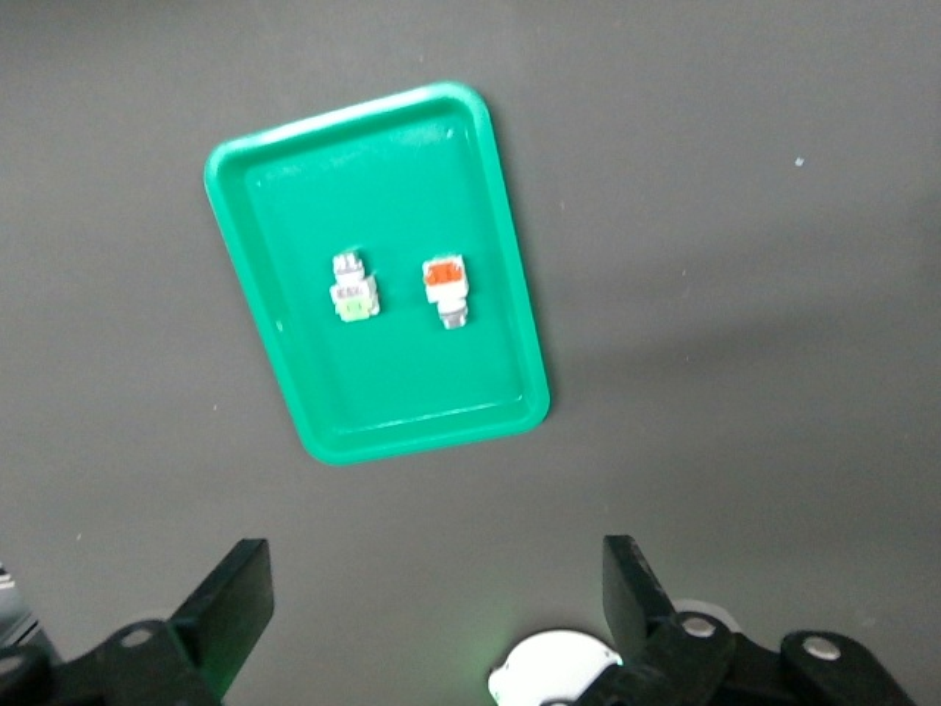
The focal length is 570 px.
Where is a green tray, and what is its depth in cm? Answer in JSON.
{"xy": [393, 180], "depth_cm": 52.6}
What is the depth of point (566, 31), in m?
0.474
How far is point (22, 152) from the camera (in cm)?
53.9
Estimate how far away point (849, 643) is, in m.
0.098
